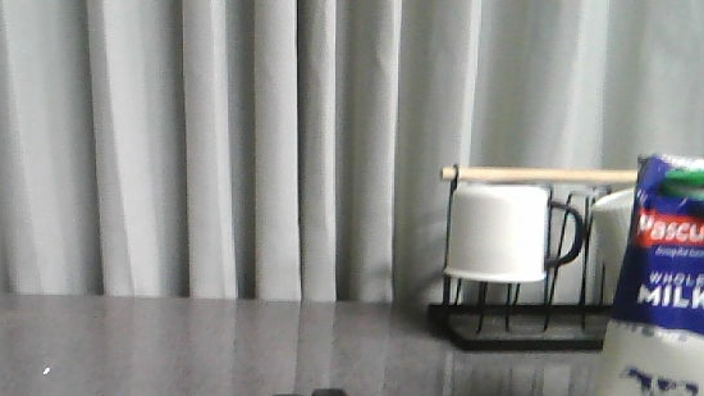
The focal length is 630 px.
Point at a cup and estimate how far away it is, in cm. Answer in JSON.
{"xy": [496, 242], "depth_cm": 59.0}
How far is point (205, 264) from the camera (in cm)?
78.3
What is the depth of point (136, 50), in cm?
71.9
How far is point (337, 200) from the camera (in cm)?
79.9
